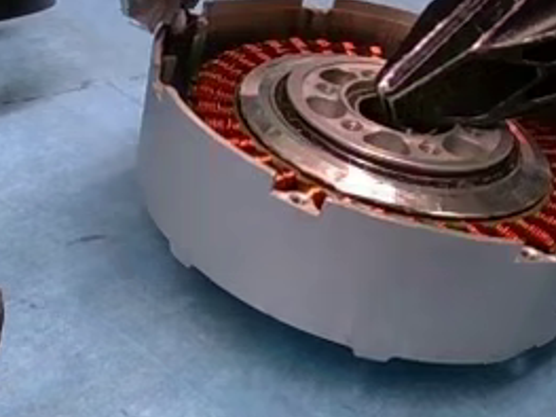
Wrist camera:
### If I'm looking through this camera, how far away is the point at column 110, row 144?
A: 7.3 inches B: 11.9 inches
A

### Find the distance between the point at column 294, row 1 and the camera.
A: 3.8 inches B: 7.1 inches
B

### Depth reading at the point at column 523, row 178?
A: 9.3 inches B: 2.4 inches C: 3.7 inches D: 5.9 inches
D

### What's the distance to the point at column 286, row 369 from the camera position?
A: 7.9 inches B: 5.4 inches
B

